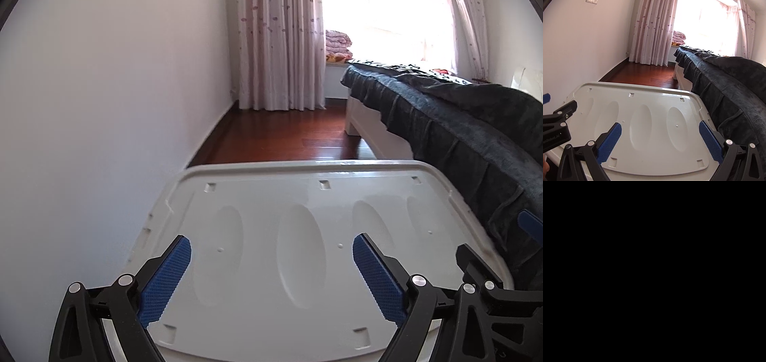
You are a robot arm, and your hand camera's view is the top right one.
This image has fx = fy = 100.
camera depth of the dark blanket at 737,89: 0.9 ft.
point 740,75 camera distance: 1.0 ft.
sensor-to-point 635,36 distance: 5.4 ft.
